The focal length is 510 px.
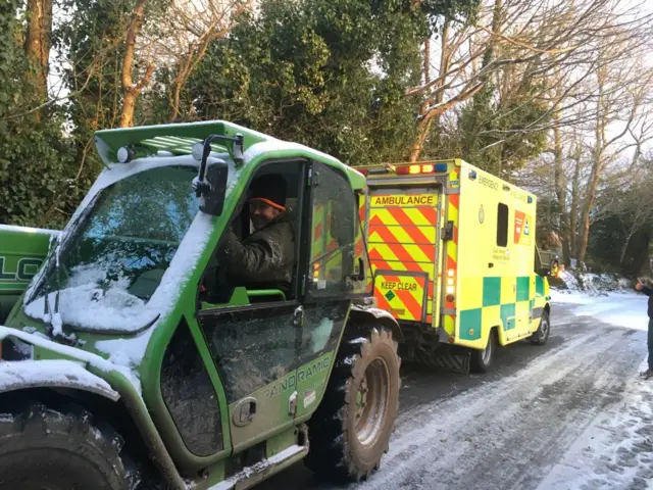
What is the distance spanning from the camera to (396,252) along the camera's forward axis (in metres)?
6.68

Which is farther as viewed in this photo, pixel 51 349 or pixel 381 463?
pixel 381 463

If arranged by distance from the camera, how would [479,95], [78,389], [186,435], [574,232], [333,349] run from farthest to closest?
[574,232]
[479,95]
[333,349]
[186,435]
[78,389]

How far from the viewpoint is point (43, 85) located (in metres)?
7.71

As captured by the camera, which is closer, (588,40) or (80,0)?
(80,0)

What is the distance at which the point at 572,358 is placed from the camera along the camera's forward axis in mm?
8969

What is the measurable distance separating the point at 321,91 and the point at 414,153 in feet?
12.6

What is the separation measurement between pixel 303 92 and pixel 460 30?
5125mm

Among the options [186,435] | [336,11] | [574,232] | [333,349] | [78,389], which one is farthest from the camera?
[574,232]

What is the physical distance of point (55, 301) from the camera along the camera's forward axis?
2.54m

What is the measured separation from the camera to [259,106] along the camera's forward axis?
9828mm

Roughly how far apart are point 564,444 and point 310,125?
8.01 meters

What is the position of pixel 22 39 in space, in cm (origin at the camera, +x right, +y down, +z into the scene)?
(-455, -308, 769)

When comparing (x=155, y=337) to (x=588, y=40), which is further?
(x=588, y=40)

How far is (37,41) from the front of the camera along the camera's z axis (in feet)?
26.5

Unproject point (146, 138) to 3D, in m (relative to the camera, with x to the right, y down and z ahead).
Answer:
(-1.04, -0.62, 2.96)

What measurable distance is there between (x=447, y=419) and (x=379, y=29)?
8.55m

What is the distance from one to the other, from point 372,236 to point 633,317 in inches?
538

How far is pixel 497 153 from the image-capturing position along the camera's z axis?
57.2 feet

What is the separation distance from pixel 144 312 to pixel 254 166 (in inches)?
36.4

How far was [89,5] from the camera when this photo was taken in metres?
8.64

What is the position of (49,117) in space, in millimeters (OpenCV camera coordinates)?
(-4159, -1907, 7711)

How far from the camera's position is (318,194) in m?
3.25
